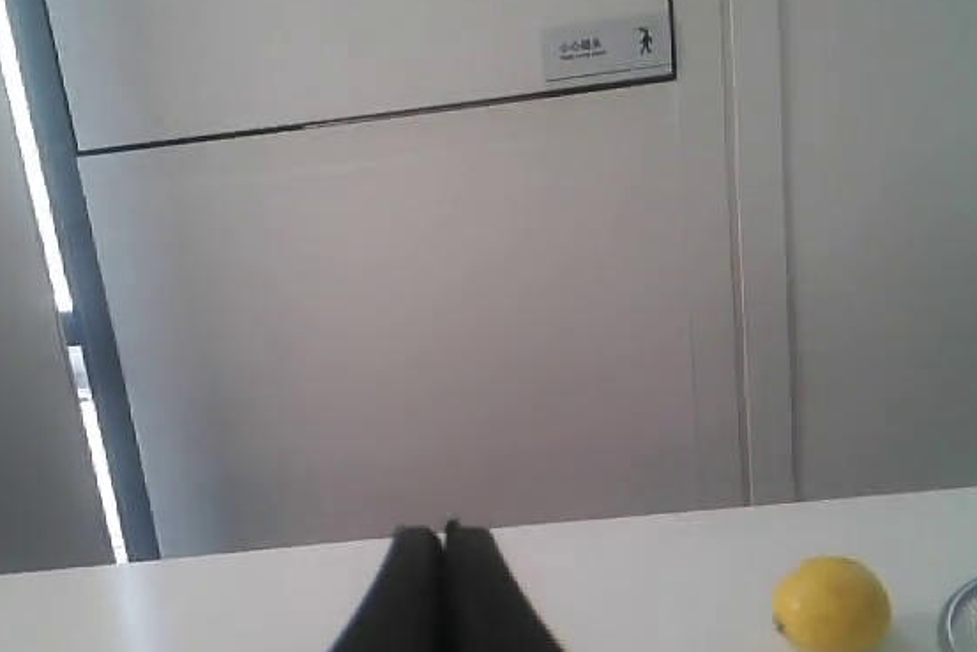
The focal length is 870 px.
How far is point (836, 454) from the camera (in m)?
1.01
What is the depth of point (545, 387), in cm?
101.6
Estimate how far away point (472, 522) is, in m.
1.06
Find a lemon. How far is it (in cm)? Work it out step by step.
Position in the image: (831, 608)
Edge pixels: (796, 645), (870, 572)
Size in pixels = sqrt((870 - 796)^2 + (645 - 572)^2) = 104 px
Actual size: about 6.0 cm
Depth = focal length * actual size / size in pixels = 870 * 6.0 / 104 = 50.2 cm
